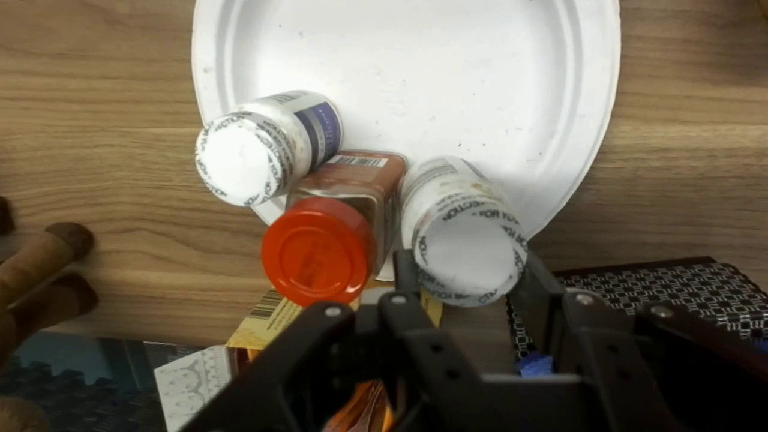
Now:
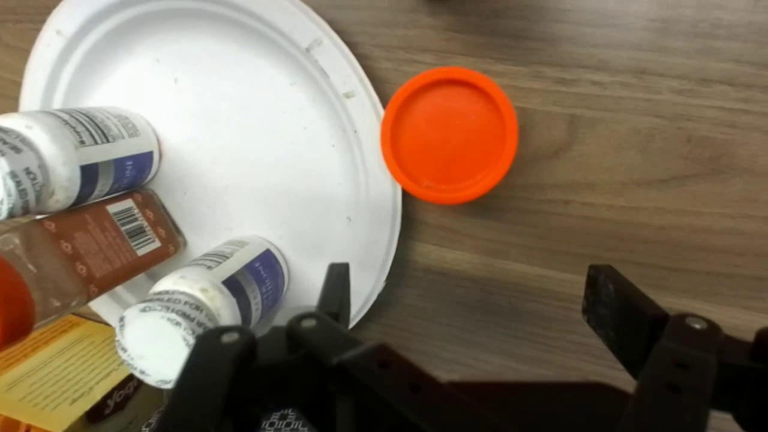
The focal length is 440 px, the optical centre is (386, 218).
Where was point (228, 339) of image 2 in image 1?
on the gripper
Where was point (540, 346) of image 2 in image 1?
out of view
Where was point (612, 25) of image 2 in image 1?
out of view
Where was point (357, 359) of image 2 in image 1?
on the gripper
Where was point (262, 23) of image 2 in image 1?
out of view
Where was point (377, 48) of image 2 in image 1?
out of view
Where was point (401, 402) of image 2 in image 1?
on the gripper
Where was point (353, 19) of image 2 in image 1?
out of view
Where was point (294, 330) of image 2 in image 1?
on the gripper
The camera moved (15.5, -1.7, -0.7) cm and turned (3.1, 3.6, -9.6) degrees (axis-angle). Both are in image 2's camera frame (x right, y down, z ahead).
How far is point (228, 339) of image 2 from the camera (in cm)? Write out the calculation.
Match in image 1: it moves with the camera, so can't triangulate
Depth by eye ≈ 10.5 cm
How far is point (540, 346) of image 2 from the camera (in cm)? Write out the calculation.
Match in image 1: out of view, so can't triangulate
Depth by eye ≈ 24.0 cm
